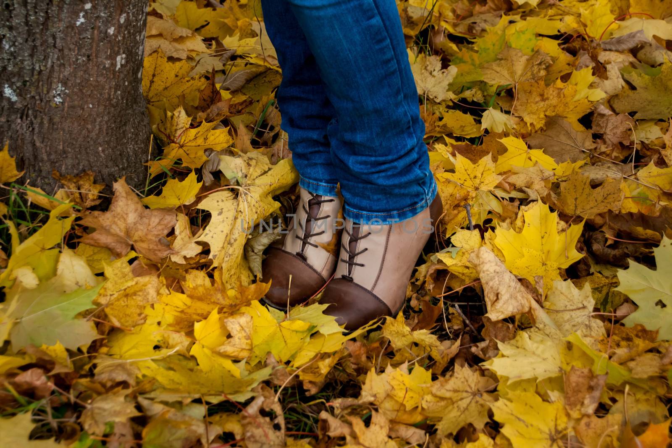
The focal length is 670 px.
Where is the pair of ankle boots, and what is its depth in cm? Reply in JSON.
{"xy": [348, 260], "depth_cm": 85.6}
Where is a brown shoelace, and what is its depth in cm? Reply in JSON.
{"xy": [312, 218], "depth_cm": 87.4}
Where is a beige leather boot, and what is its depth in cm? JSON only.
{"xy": [376, 267], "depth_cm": 84.6}
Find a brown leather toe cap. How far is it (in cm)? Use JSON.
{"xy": [352, 303], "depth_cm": 83.6}
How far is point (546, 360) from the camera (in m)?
0.717
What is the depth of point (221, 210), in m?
0.839
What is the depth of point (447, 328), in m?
0.848
